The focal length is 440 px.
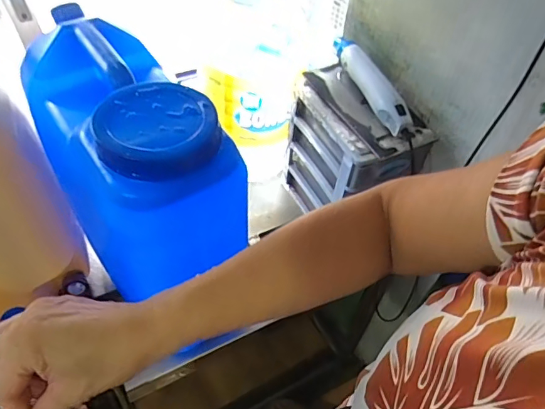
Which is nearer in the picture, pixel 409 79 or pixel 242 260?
pixel 242 260

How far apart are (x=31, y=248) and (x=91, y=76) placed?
24.9cm

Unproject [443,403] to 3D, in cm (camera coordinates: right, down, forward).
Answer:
(9.1, 10.6, 21.7)

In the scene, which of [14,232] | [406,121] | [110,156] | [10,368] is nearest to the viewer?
[10,368]

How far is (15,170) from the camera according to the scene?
1.862ft

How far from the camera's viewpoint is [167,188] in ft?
1.471

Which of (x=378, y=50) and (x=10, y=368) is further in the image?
(x=378, y=50)

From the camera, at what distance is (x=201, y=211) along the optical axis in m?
0.495

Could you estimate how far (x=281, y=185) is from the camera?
101.6 centimetres

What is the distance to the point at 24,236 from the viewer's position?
0.614 metres

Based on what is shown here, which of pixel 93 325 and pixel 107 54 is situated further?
pixel 107 54

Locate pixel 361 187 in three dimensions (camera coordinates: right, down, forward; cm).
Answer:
(14.8, -2.5, 71.6)

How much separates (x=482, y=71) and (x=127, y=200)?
1.673ft

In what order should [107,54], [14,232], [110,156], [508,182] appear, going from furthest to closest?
[14,232]
[107,54]
[110,156]
[508,182]

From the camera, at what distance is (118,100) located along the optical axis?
0.475 m

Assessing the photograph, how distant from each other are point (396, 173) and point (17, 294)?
2.048 feet

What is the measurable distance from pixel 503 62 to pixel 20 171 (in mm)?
639

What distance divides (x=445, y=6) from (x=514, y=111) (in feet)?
0.584

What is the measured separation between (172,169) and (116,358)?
0.200 m

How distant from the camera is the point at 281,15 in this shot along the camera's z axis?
43.74 inches

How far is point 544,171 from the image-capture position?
225 mm

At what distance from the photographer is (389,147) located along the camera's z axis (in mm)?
714

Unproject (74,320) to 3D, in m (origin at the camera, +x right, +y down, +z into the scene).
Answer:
(-0.128, 0.076, 0.293)
